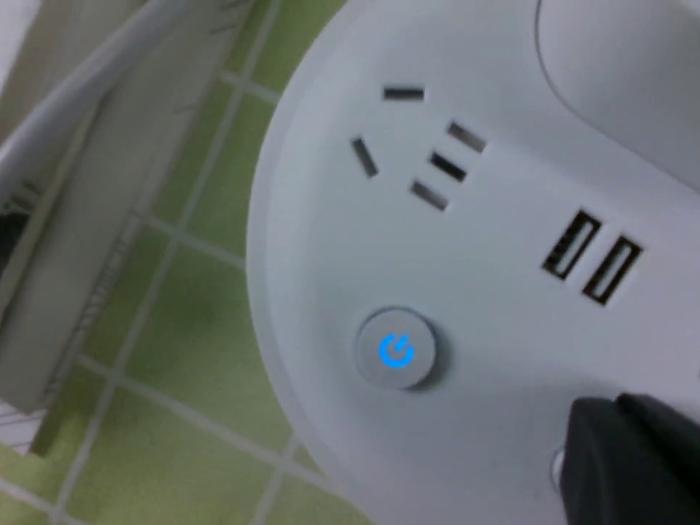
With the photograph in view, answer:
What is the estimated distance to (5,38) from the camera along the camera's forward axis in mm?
129

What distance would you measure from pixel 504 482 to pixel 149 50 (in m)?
0.110

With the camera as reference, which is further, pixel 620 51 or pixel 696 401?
pixel 696 401

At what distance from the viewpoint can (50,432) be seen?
16.9 cm

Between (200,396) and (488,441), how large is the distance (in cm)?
7.4

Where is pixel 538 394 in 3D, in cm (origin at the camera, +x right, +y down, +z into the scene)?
(3.6, 2.6, 12.7)

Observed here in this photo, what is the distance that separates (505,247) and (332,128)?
0.041 meters

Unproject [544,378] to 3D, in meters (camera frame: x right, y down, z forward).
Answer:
(0.037, 0.022, 0.127)

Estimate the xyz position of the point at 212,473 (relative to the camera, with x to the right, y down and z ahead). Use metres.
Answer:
(-0.034, 0.053, 0.166)

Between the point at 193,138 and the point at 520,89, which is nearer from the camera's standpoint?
the point at 520,89

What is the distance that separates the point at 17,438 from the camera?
0.550 ft

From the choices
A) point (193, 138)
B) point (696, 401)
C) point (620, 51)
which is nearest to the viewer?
point (620, 51)

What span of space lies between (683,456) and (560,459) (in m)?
0.032

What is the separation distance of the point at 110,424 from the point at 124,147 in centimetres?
6.9

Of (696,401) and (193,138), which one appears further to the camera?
(193,138)

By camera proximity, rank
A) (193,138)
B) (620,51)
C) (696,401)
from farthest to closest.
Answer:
(193,138) > (696,401) > (620,51)

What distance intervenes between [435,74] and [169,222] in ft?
0.249

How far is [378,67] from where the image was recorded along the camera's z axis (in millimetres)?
128

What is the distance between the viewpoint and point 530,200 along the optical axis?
0.126 meters

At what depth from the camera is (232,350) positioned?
16.4 cm

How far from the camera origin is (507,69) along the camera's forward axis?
12.6 cm

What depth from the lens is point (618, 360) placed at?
12.5cm

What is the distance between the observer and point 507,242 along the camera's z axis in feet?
0.416
